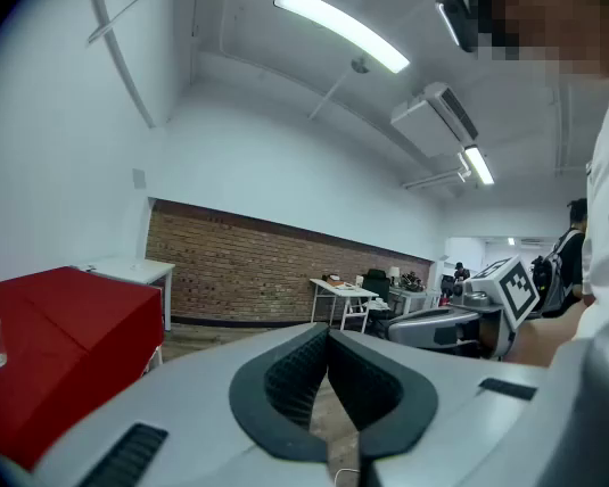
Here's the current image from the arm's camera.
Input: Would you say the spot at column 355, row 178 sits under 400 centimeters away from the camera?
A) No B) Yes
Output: B)
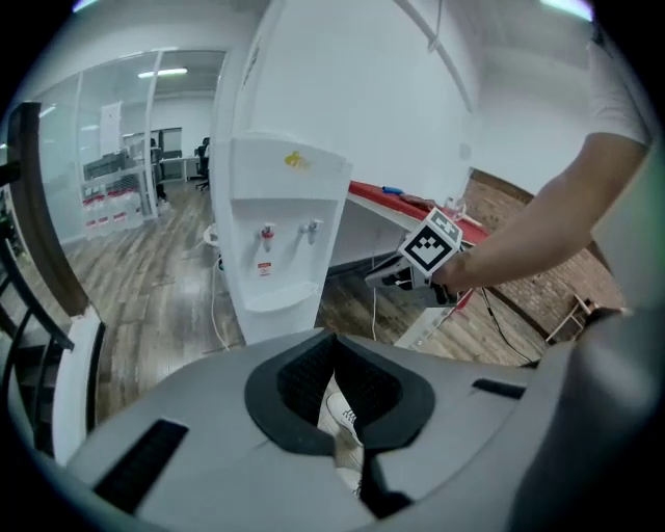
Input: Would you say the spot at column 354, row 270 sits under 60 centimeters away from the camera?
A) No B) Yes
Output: A)
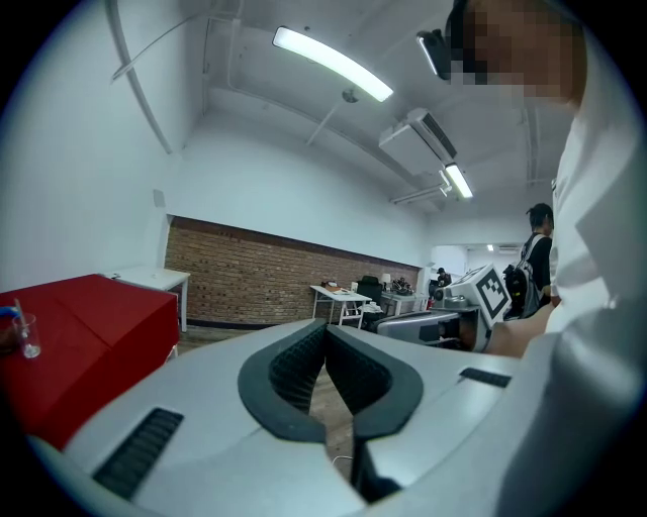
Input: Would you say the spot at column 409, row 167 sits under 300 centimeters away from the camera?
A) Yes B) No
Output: A)
